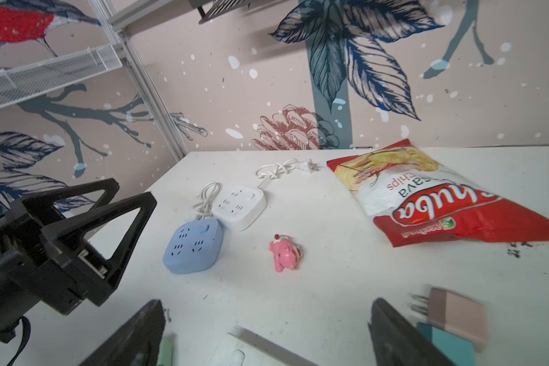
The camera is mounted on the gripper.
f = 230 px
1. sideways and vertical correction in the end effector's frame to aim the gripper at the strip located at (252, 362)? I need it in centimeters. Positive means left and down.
(1.4, 18.6)
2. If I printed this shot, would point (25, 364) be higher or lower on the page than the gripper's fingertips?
lower
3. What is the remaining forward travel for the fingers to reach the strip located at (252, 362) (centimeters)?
7.3
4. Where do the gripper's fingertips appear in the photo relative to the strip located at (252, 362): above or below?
above
